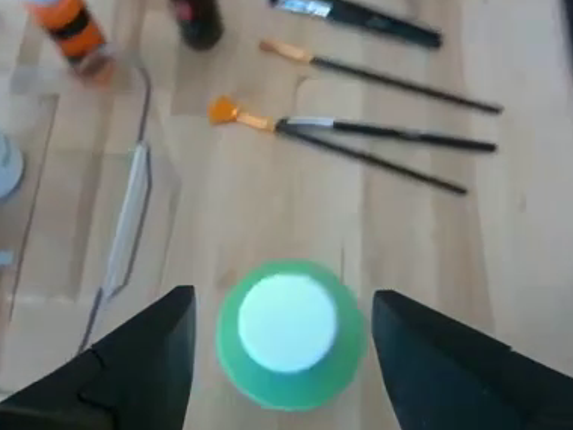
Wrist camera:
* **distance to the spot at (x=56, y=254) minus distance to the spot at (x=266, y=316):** 178 mm.
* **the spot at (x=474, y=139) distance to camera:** 332 mm.
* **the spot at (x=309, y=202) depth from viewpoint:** 321 mm.
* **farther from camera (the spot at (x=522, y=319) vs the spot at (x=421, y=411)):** The spot at (x=522, y=319).
